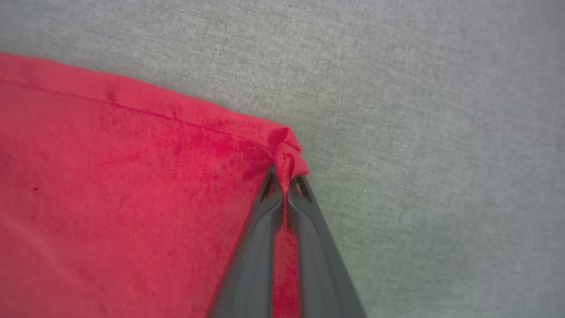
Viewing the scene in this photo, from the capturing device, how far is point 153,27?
106 mm

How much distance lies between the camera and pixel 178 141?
0.332ft

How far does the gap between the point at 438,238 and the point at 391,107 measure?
0.07 m

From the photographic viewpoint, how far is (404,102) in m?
0.12

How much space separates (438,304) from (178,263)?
0.450ft

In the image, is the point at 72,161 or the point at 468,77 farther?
the point at 468,77

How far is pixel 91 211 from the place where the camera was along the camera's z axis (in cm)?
9.7

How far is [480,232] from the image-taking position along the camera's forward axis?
116 mm

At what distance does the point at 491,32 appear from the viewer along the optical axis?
0.12 m

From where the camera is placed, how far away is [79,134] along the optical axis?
3.83 inches

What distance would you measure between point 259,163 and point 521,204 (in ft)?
0.51

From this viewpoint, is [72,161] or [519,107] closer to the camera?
[72,161]

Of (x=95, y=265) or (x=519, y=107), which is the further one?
(x=519, y=107)

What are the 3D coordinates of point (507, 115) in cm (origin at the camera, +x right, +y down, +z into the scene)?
(12.9, -2.4, 11.8)

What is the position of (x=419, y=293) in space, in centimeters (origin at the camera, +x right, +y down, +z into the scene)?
(7.4, 7.3, 11.1)

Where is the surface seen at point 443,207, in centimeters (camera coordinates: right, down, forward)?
(8.8, 2.8, 11.5)

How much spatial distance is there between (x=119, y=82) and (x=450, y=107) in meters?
0.17

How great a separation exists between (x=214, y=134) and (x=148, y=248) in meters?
0.06

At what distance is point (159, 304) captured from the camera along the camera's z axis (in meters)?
0.10

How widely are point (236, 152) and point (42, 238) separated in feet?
0.33

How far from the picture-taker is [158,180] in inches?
3.94
